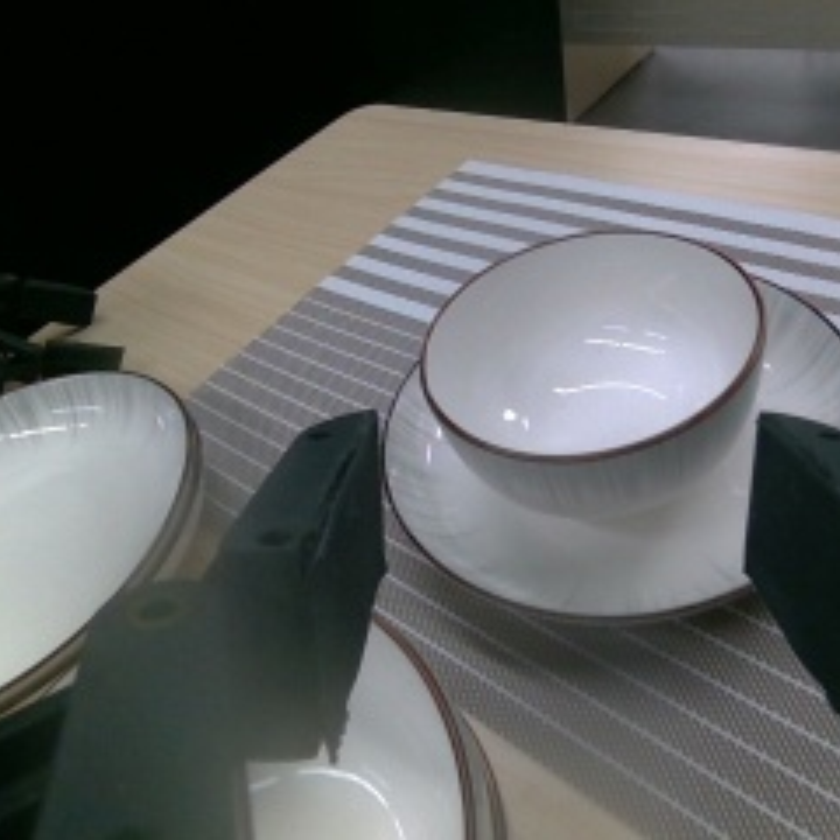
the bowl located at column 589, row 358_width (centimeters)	11
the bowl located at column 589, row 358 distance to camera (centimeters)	29
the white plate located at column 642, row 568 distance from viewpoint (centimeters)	26
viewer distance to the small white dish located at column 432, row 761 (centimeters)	16
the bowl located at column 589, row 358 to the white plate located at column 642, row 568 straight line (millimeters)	81
